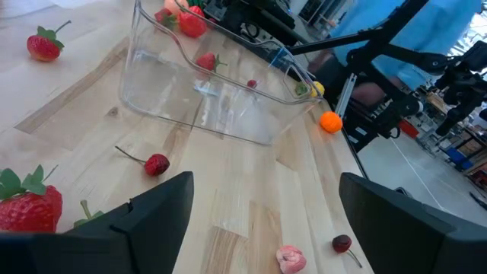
**how far is the strawberry seen at (44, 46) away from the gripper tips
A: 23.9 cm
B: 12.5 cm**
A

